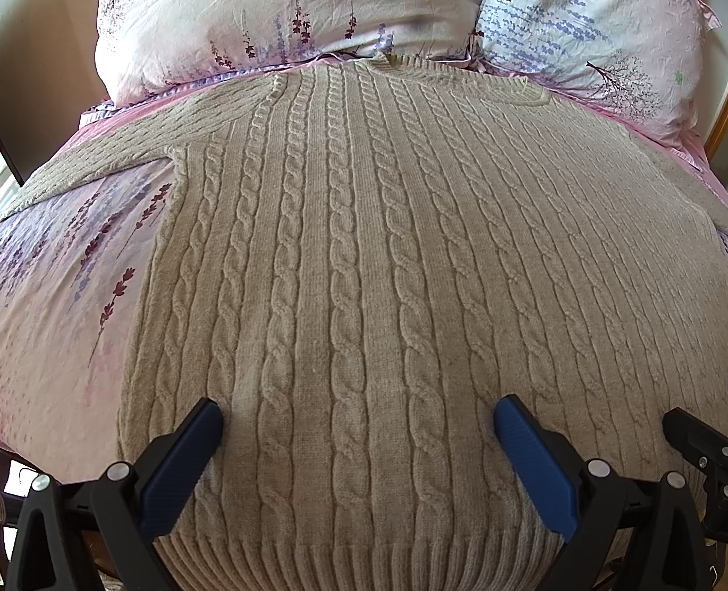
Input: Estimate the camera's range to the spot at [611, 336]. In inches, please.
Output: Around 5 in.
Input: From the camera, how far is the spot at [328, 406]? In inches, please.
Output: The camera is 4 in from the spot at [328, 406].
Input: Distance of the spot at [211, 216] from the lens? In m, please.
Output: The camera is 0.16 m from the spot at [211, 216].
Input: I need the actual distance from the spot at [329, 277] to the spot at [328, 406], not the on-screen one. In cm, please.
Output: The distance is about 5 cm.
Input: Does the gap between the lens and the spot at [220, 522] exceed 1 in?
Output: yes
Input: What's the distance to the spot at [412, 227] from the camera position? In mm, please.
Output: 149 mm.
